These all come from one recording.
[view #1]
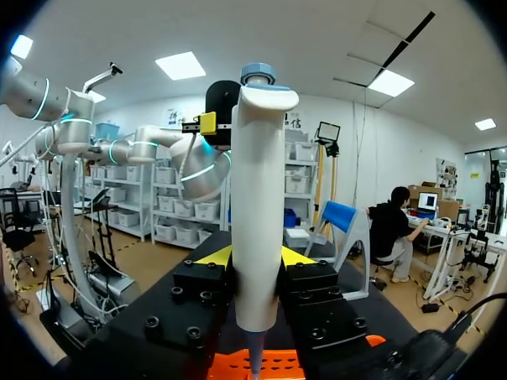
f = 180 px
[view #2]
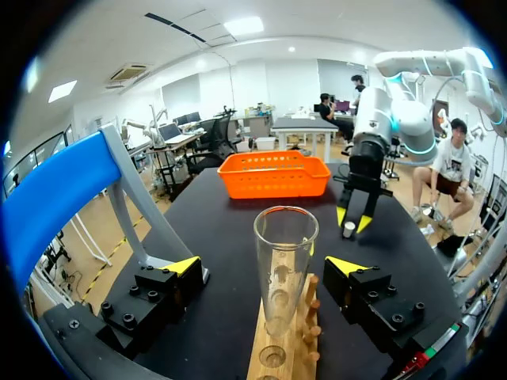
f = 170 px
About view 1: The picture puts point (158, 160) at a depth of 268 centimetres.
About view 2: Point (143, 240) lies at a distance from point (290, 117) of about 276 centimetres.
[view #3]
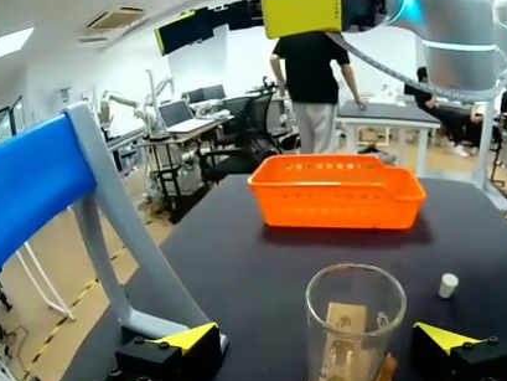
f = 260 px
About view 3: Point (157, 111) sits 207 centimetres from the camera.
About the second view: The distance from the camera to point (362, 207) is 38 centimetres.
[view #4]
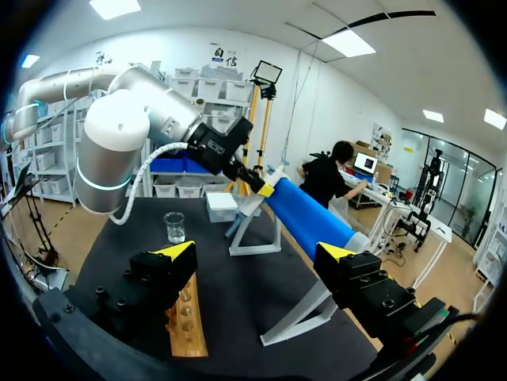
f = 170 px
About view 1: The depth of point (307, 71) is 193 centimetres.
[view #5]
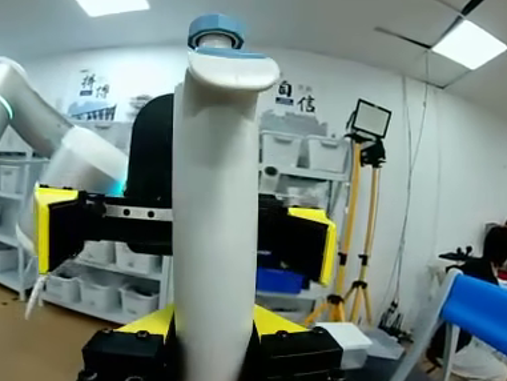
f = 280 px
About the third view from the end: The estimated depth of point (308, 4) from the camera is 10 centimetres.
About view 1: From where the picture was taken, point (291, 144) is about 221 centimetres away.
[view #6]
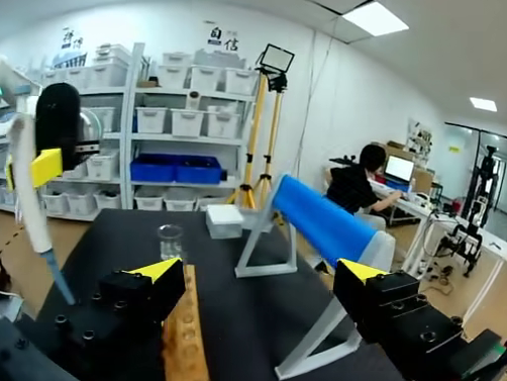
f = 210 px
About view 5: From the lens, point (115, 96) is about 242 centimetres away.
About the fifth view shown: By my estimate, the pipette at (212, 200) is 7 centimetres from the camera.
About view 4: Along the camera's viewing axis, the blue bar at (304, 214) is 25 centimetres out.
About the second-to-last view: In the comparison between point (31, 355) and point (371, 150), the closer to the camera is point (31, 355).
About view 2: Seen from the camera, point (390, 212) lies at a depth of 35 centimetres.
